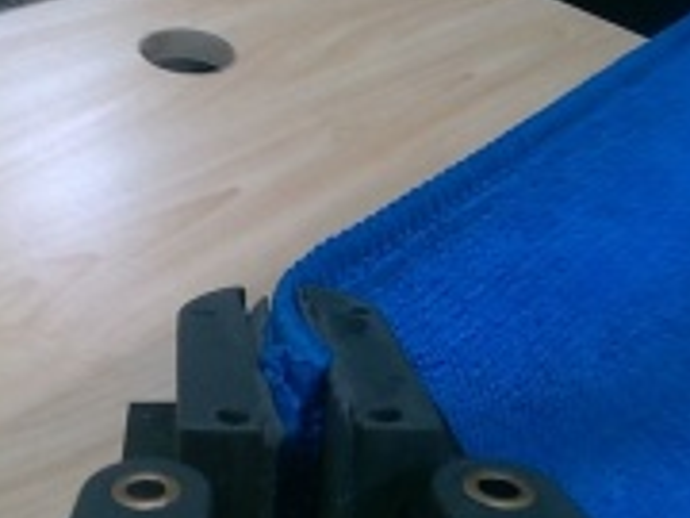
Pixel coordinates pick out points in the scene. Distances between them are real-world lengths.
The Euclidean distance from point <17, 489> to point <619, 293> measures 15.7 cm.
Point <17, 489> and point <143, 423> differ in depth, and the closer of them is point <143, 423>.
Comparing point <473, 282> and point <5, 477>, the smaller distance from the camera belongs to point <473, 282>.
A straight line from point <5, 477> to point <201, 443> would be 16.5 cm long.
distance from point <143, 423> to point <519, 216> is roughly 9.0 cm
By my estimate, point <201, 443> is 7.7 cm from the camera.
